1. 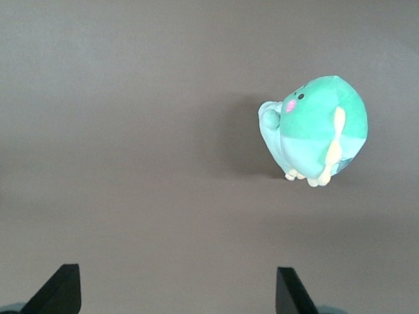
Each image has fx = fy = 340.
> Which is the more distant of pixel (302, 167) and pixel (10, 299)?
pixel (10, 299)
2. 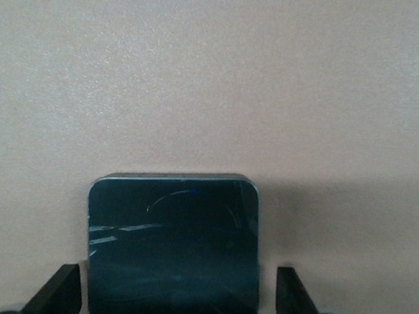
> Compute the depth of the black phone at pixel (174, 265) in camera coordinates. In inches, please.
Looks like 5.5 inches.
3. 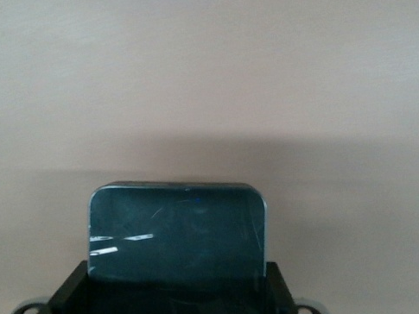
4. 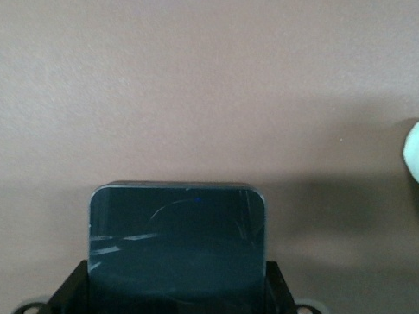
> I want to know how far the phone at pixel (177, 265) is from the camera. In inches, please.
5.3 inches or so.
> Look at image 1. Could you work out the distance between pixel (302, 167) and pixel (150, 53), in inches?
Just about 11.9 inches.
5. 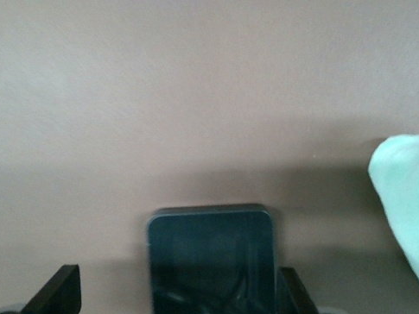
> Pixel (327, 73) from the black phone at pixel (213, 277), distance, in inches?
They're about 5.3 inches apart.
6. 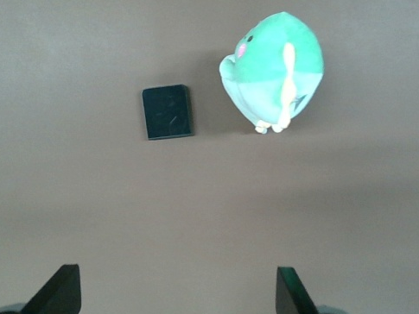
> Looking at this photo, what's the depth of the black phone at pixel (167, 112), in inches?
The camera is 21.3 inches from the black phone at pixel (167, 112).
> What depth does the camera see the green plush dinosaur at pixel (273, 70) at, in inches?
It's roughly 14.4 inches from the lens.
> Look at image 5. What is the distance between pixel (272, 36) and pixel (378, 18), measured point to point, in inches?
Best guess: 2.4 inches.
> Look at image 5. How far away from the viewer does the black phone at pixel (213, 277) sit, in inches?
Maybe 7.5 inches.
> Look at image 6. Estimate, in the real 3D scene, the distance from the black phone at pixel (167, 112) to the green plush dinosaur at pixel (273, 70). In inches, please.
It comes to 8.8 inches.
